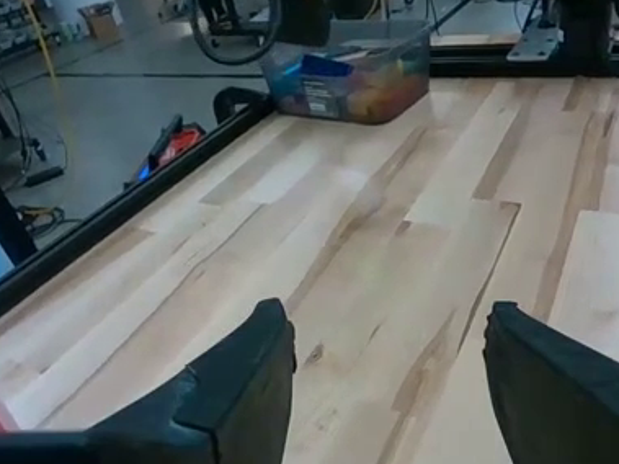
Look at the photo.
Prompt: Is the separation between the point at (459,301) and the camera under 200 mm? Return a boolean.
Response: False

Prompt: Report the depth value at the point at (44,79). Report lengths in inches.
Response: 186.6

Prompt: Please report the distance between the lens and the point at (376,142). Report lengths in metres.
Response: 0.569

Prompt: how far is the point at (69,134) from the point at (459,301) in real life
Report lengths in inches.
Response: 141.5

